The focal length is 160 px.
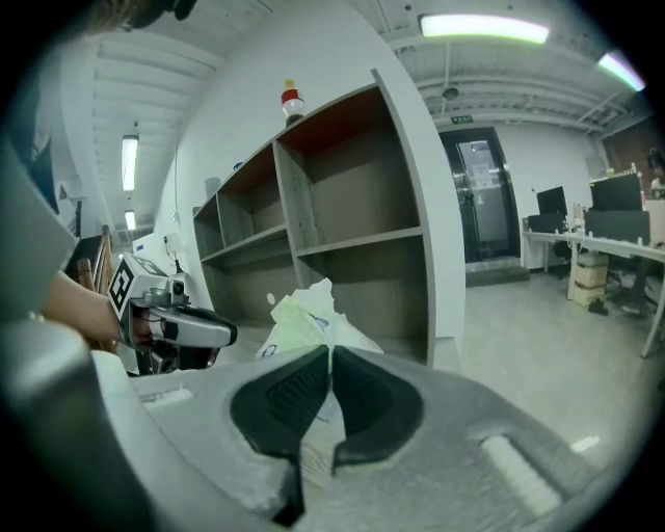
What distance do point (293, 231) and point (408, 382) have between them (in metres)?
0.322

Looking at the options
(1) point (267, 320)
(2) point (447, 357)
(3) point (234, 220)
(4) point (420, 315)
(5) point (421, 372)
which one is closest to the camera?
(5) point (421, 372)

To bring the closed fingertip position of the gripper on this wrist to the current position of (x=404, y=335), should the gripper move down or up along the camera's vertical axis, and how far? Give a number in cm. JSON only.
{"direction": "down", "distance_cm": 13.4}

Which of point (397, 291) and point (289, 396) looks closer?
point (289, 396)

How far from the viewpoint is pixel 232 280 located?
72.7 centimetres

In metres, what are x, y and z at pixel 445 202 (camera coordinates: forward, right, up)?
(0.285, 0.241, 0.139)

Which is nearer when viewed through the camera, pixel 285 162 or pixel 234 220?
pixel 285 162

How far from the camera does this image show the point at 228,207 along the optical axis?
1.560 feet

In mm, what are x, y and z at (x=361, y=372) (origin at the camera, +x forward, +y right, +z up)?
(76, 15, -59)

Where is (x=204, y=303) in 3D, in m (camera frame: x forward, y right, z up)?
(1.005, -1.022, -0.299)

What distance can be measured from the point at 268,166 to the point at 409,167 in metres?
0.392

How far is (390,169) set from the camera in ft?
1.040

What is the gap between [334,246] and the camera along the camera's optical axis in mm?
282

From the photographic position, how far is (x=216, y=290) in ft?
2.194

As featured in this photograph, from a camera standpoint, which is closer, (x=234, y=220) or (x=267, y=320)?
(x=234, y=220)

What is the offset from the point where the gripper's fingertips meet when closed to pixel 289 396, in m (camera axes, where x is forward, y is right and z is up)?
(-0.045, -0.015, -0.011)

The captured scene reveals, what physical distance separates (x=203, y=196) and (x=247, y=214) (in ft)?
1.704

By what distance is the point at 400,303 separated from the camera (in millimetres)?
374

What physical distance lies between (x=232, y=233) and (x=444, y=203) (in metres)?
0.631

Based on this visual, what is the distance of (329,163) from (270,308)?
575mm

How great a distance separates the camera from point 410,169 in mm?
197

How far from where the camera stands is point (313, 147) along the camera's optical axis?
353 millimetres

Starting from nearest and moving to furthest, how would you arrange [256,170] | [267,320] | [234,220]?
[256,170], [234,220], [267,320]

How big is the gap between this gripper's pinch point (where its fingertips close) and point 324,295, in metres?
0.039

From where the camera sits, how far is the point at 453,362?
254 mm

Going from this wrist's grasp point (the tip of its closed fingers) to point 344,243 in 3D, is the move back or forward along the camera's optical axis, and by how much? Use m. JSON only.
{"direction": "forward", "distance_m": 0.165}

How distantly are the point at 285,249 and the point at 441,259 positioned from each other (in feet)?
1.478
